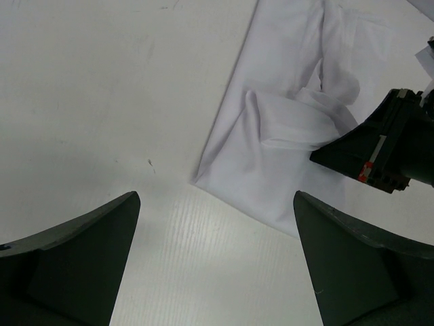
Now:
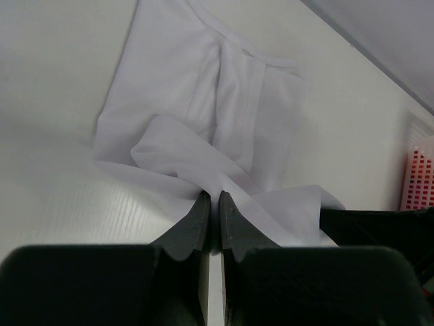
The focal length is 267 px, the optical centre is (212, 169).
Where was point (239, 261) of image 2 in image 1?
on the gripper
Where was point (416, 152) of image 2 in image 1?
out of view
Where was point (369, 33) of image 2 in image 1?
out of view
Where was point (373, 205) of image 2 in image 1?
out of view
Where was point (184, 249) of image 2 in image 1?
on the gripper
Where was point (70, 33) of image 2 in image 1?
out of view
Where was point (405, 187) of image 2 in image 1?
out of view
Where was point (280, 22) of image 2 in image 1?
out of view
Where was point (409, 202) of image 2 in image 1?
out of view
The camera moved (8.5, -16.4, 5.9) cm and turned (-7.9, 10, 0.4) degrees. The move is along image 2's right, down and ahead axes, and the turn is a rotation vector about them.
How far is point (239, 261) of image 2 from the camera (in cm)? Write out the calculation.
Match in image 1: it moves with the camera, so can't triangulate
Estimated depth ≈ 4.0 cm
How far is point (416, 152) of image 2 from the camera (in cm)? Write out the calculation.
Match in image 1: out of view, so can't triangulate
Estimated depth ≈ 54.5 cm
